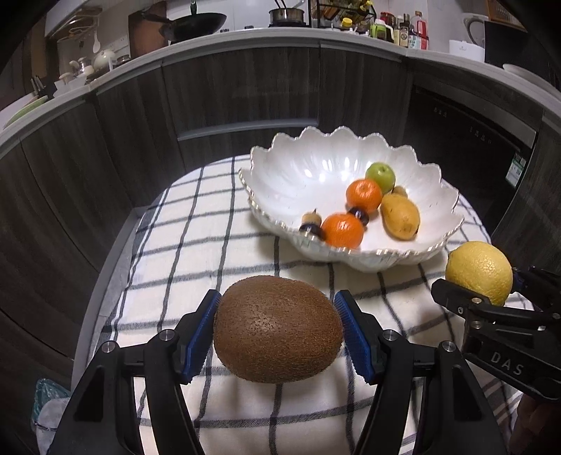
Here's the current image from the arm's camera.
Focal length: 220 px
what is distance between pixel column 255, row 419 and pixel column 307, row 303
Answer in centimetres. Roughly 12.2 cm.
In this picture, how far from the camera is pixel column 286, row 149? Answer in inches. It's roughly 12.6 in from the lens.
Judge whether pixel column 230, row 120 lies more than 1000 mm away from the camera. no
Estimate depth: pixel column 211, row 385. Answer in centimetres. The depth is 14.2 cm.
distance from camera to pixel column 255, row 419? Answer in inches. 4.8 in from the camera.
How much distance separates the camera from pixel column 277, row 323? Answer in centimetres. The camera is 7.9 cm from pixel column 277, row 323.
